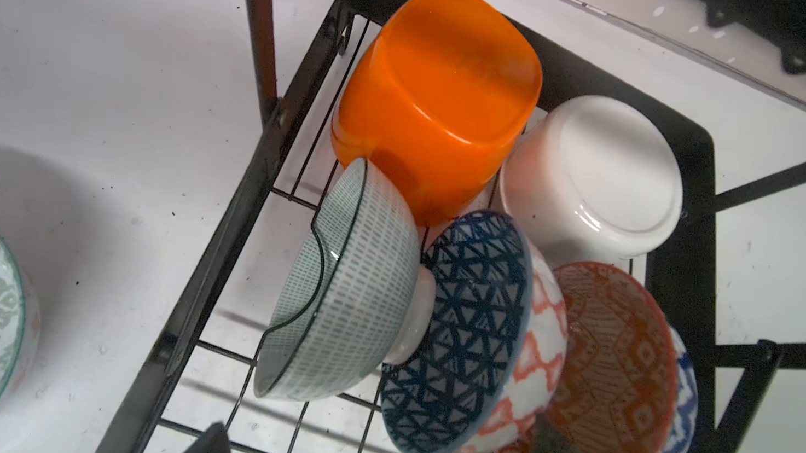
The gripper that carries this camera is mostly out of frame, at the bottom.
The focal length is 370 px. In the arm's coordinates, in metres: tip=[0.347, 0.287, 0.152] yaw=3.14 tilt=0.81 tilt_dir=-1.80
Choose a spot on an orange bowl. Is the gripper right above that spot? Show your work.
Orange bowl: at (442, 88)
Where the gripper would land: (329, 395)
Gap right in the picture ≈ 0.040 m
Gap up in the picture ≈ 0.134 m
Picture right, in the arm's axes = (cos(yaw), sin(yaw)) = (cos(3.14), sin(3.14)) = (-1.000, 0.002)
Picture up, in the arm's axes = (-sin(yaw), cos(yaw)) = (-0.002, -1.000)
Move = gap right × picture right + gap up × picture up = 0.040 × (-1.000, 0.002) + 0.134 × (-0.002, -1.000) = (-0.040, -0.134) m
New position = tip + move = (0.347, 0.287) + (-0.040, -0.134) = (0.307, 0.153) m
Distance to move = √((-0.040)² + (-0.134)²) = 0.140 m
Lined up (within 0.02 m)? 0.140 ≥ 0.02, so no
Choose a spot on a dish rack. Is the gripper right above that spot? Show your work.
Dish rack: at (690, 264)
Where the gripper would land: (329, 395)
Gap right in the picture ≈ 0.236 m
Gap up in the picture ≈ 0.073 m
Picture right, in the arm's axes = (cos(yaw), sin(yaw)) = (cos(3.14), sin(3.14)) = (-1.000, 0.002)
Picture up, in the arm's axes = (-sin(yaw), cos(yaw)) = (-0.002, -1.000)
Move = gap right × picture right + gap up × picture up = 0.236 × (-1.000, 0.002) + 0.073 × (-0.002, -1.000) = (-0.236, -0.073) m
New position = tip + move = (0.347, 0.287) + (-0.236, -0.073) = (0.111, 0.214) m
Distance to move = √((-0.236)² + (-0.073)²) = 0.247 m
Lined up (within 0.02 m)? 0.247 ≥ 0.02, so no
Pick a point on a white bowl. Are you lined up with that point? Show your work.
White bowl: at (589, 177)
Where the gripper would land: (329, 395)
Gap right in the picture ≈ 0.144 m
Gap up in the picture ≈ 0.114 m
Picture right, in the arm's axes = (cos(yaw), sin(yaw)) = (cos(3.14), sin(3.14)) = (-1.000, 0.002)
Picture up, in the arm's axes = (-sin(yaw), cos(yaw)) = (-0.002, -1.000)
Move = gap right × picture right + gap up × picture up = 0.144 × (-1.000, 0.002) + 0.114 × (-0.002, -1.000) = (-0.144, -0.114) m
New position = tip + move = (0.347, 0.287) + (-0.144, -0.114) = (0.203, 0.173) m
Distance to move = √((-0.144)² + (-0.114)²) = 0.184 m
Lined up (within 0.02 m)? 0.184 ≥ 0.02, so no
